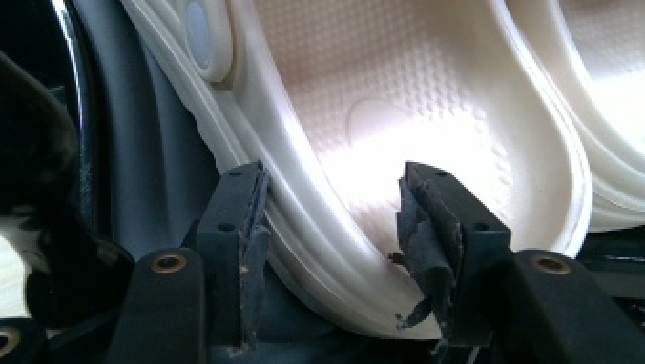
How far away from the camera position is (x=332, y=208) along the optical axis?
9.8 centimetres

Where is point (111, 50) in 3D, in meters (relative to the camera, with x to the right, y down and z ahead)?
(-0.084, -0.052, 0.158)

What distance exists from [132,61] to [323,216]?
0.112 meters

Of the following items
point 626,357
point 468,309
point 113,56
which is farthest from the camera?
point 113,56

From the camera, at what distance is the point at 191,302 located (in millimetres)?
61

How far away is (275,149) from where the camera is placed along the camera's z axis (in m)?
0.105

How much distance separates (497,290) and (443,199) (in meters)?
0.021

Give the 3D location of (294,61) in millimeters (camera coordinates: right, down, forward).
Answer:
(-13, -55, 187)

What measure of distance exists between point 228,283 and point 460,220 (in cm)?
4.5

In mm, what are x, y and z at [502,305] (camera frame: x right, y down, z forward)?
(32, 22, 75)

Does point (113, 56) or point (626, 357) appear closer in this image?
point (626, 357)

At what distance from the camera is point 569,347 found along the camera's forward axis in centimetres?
5.5

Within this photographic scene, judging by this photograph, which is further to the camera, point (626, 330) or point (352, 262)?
point (352, 262)

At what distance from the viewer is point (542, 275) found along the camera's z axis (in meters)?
0.069

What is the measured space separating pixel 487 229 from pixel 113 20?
162 mm

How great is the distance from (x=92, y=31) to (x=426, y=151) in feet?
0.492

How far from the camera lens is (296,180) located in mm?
101

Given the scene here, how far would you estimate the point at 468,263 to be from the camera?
7.7cm

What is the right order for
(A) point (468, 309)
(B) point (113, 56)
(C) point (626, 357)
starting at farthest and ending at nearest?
(B) point (113, 56) → (A) point (468, 309) → (C) point (626, 357)

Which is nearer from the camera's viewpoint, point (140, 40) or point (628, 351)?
point (628, 351)

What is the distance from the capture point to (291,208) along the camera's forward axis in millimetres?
102

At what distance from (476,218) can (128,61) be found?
0.142m

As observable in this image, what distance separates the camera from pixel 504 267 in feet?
0.250
